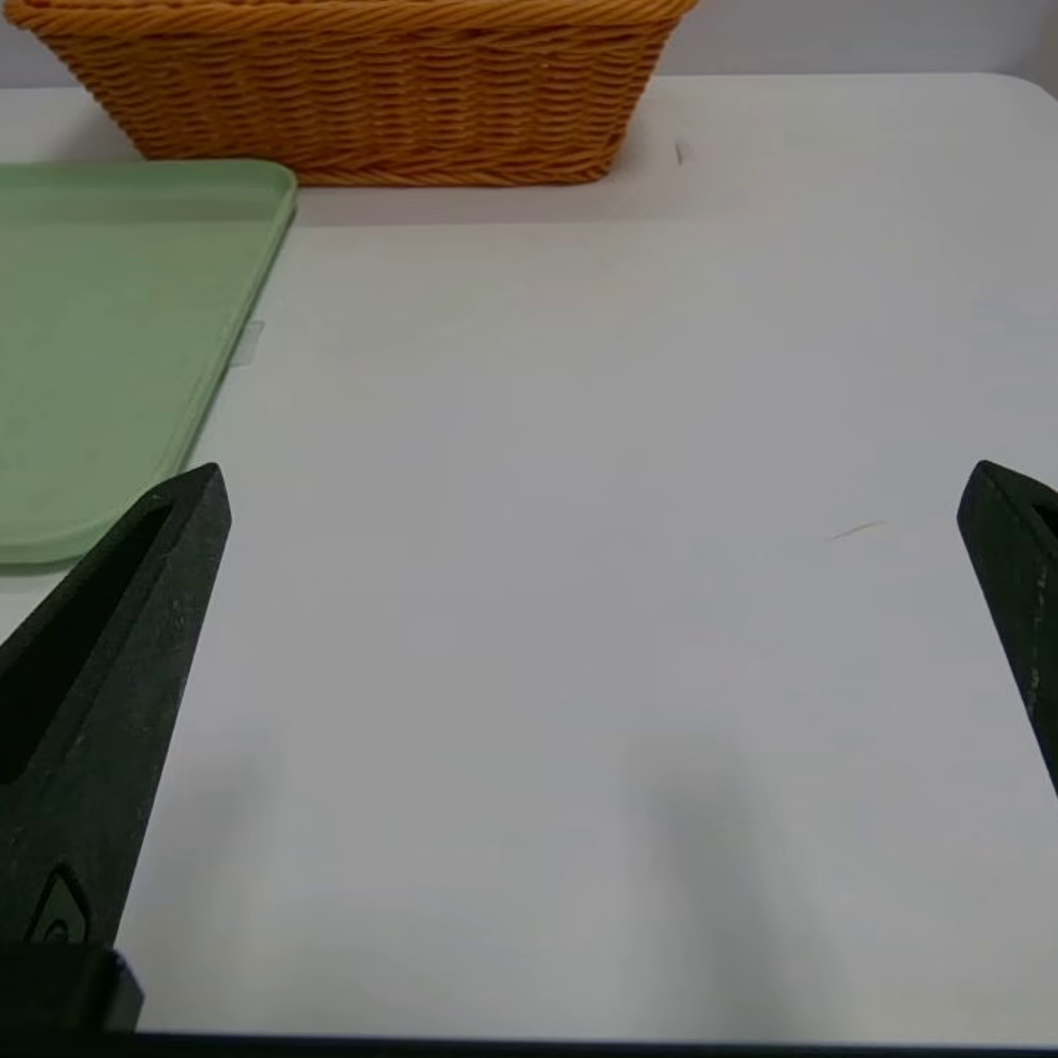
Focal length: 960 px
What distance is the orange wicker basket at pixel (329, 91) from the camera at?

Estimated at 414 millimetres.

